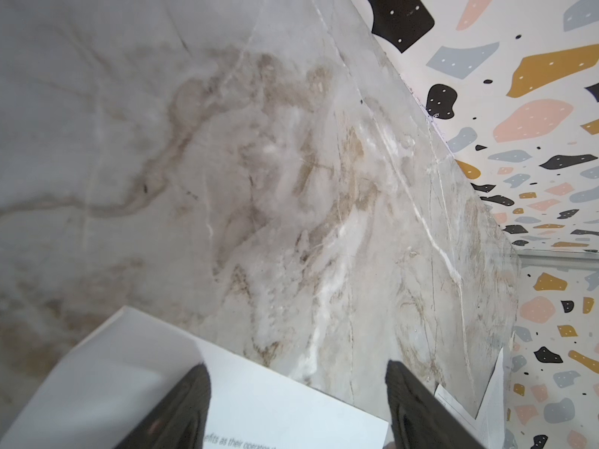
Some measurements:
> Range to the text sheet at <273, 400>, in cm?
It's roughly 11.7 cm from the lens.
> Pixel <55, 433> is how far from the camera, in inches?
Estimated at 2.6 in.
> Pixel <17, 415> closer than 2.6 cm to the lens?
Nope
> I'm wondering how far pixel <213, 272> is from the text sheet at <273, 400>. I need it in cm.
It comes to 6.7 cm.
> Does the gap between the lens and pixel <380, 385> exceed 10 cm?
Yep
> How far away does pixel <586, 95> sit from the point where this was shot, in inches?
Around 8.6 in.
